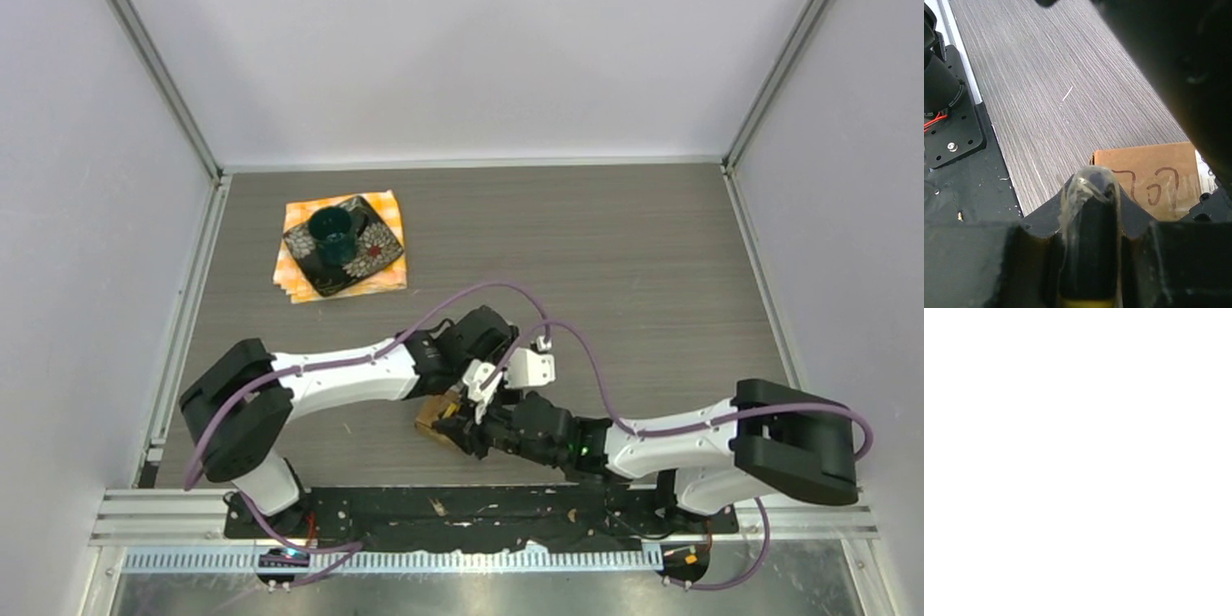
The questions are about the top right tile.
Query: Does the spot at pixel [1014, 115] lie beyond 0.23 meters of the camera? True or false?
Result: True
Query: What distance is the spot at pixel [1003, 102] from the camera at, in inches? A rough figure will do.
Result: 13 inches.
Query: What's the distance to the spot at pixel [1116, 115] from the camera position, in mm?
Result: Around 283 millimeters.
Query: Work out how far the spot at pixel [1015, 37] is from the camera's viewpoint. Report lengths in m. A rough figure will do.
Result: About 0.38 meters from the camera.
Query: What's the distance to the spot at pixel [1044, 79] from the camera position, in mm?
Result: The depth is 332 millimeters.
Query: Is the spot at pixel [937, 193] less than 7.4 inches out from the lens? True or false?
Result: False
